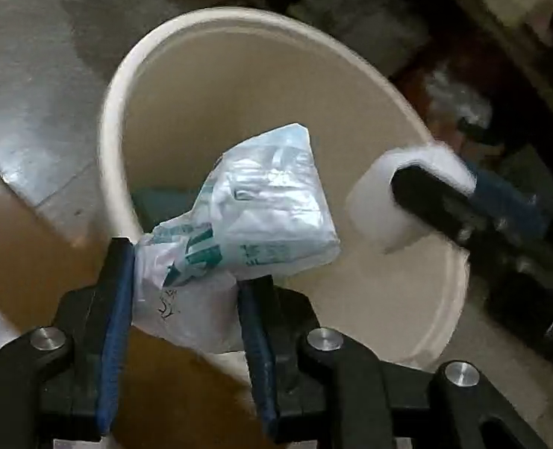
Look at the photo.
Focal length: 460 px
(1) If I'm looking through this camera, how far away is the crumpled white-and-green plastic wrapper @ (x=248, y=224)?
A) 13.4 centimetres
B) 30.8 centimetres
C) 8.8 centimetres
D) 20.3 centimetres
Solution: C) 8.8 centimetres
(2) How much further from the camera does the spot at pixel (x=179, y=200) appear to be than the spot at pixel (x=139, y=394)?
A) 47.0 centimetres
B) 30.4 centimetres
C) 19.7 centimetres
D) 72.5 centimetres
Solution: B) 30.4 centimetres
(3) Compute the norm of the vector from the crumpled white-and-green plastic wrapper @ (x=248, y=224) to the spot at pixel (x=45, y=239).
A) 12.2 centimetres
B) 24.9 centimetres
Solution: A) 12.2 centimetres
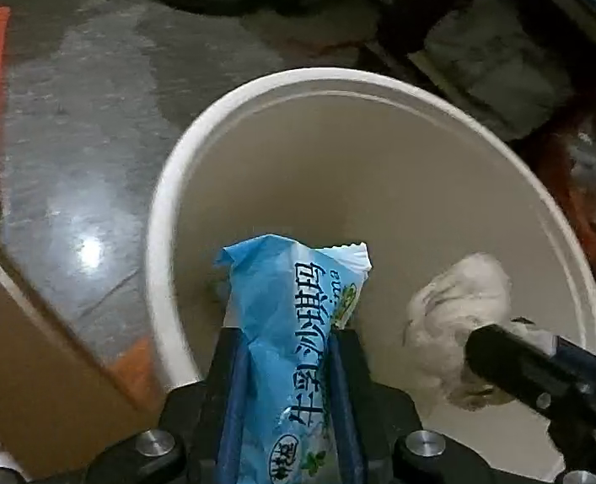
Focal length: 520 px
(4) If I'm looking through this camera, how far away is the spot at pixel (x=99, y=306)?
A) 96.4 centimetres
B) 64.1 centimetres
Solution: B) 64.1 centimetres
(5) How much further from the camera does the spot at pixel (x=319, y=133) appear to be than the upright blue wrapper @ (x=294, y=347)?
A) 20.1 centimetres
B) 12.6 centimetres
Solution: A) 20.1 centimetres
(6) Compute the norm of the vector from the upright blue wrapper @ (x=294, y=347) to the spot at pixel (x=26, y=387).
A) 6.3 centimetres
B) 10.1 centimetres
C) 16.2 centimetres
D) 4.0 centimetres
Solution: B) 10.1 centimetres
